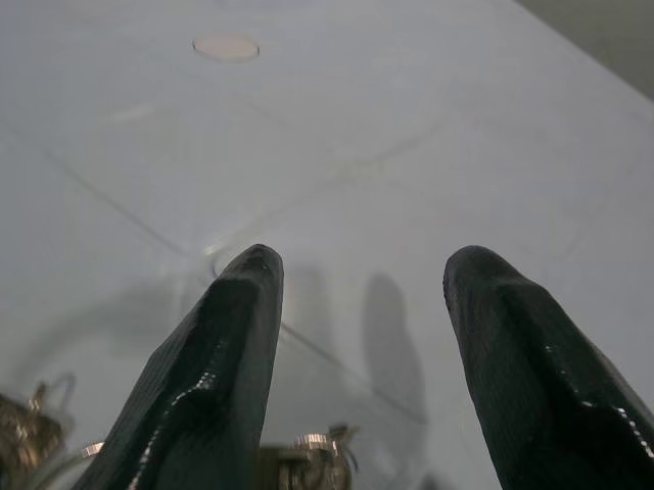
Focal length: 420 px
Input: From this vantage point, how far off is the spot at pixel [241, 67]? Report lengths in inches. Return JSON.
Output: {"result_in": 11.8}
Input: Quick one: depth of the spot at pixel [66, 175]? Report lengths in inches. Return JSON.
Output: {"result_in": 7.5}
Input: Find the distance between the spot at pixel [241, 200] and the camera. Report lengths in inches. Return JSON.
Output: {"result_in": 7.9}
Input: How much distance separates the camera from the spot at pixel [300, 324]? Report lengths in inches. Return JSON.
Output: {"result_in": 6.2}
